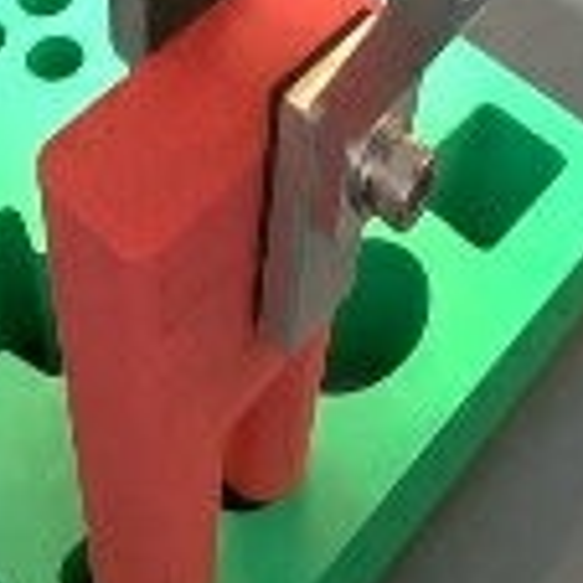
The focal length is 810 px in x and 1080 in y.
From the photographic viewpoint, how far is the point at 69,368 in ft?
0.443

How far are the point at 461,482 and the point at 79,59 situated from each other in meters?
0.181

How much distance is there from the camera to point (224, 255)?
124 millimetres

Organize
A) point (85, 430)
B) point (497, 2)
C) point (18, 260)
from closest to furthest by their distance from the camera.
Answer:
1. point (85, 430)
2. point (18, 260)
3. point (497, 2)

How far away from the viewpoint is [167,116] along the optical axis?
0.406ft

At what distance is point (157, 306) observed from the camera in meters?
0.115

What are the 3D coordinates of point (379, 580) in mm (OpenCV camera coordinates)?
(27, 69, 255)

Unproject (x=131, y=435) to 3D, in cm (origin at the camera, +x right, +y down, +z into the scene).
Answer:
(-2.6, 1.8, 13.1)

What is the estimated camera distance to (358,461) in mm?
217

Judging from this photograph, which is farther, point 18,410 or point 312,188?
point 18,410

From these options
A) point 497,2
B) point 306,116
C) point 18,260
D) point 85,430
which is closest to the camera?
point 306,116

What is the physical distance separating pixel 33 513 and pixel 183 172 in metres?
0.108

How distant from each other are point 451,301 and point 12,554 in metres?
0.140

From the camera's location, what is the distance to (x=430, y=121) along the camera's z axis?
298 mm

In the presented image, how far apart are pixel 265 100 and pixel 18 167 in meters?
0.161

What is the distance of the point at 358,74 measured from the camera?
0.115m

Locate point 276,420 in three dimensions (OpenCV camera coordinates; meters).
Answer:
(-0.004, 0.023, 0.188)

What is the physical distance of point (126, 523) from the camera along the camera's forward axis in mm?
150

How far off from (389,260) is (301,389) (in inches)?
3.56

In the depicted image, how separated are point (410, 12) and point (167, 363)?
1.99 inches

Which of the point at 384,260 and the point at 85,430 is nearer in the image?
the point at 85,430

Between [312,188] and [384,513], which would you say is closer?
[312,188]

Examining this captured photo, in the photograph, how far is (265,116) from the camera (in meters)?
0.127
